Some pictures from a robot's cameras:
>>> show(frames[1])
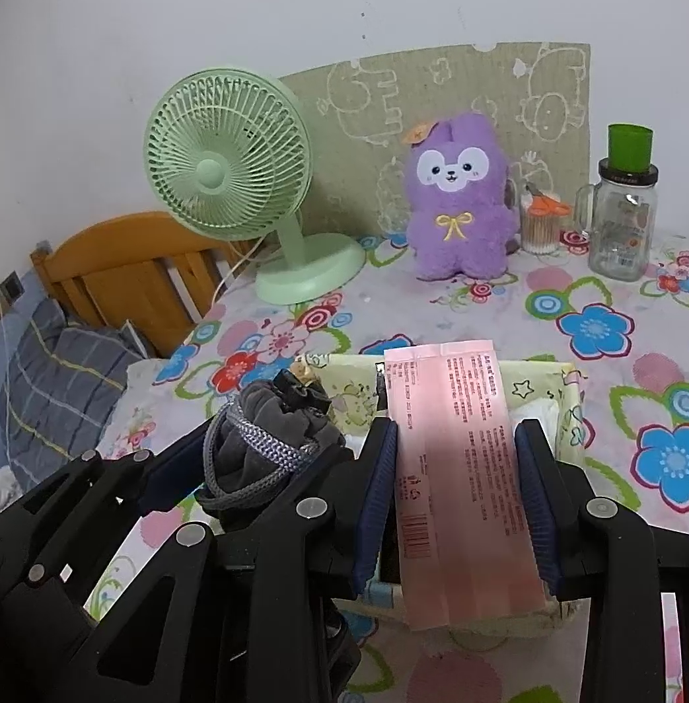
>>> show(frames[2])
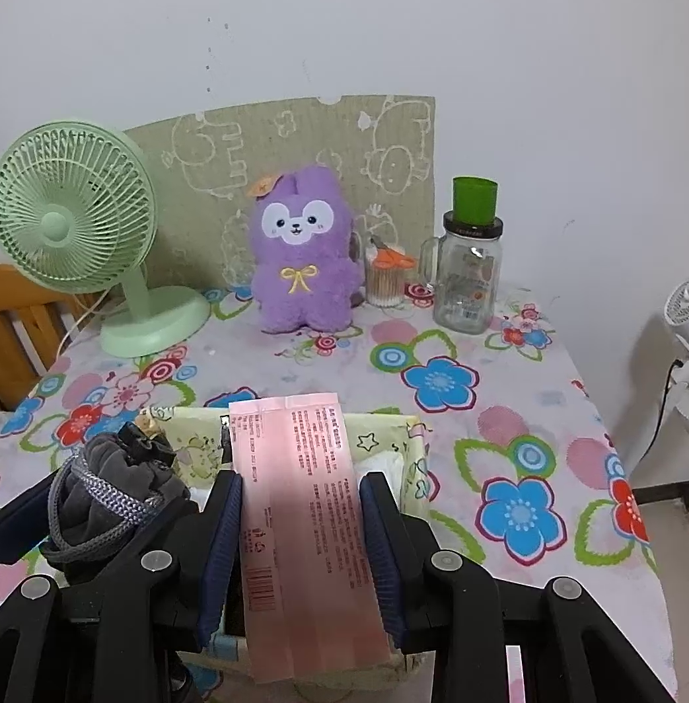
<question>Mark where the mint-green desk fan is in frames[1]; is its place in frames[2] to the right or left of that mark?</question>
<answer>left</answer>
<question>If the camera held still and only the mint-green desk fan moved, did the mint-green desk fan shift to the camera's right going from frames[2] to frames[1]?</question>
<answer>yes</answer>
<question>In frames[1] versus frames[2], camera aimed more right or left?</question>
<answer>left</answer>
